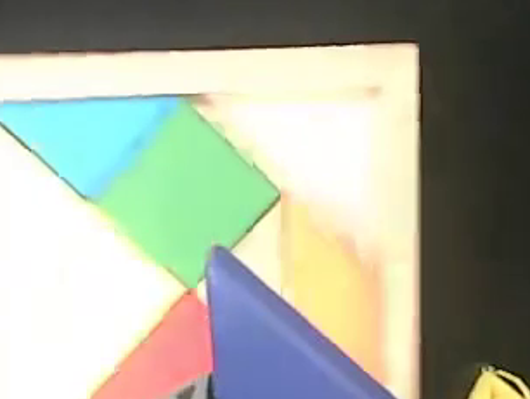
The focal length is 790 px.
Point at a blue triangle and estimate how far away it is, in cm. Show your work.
Pixel: (85, 139)
Edges: (80, 99), (84, 194)
Apparent size = √((84 - 80)² + (194 - 99)²) = 95 px
Actual size ≈ 2.4 cm
Distance = focal length × actual size / apparent size = 790 × 2.4 / 95 = 20.0 cm
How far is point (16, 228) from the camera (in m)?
0.202
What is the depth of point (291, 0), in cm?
19.9
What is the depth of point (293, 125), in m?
0.203
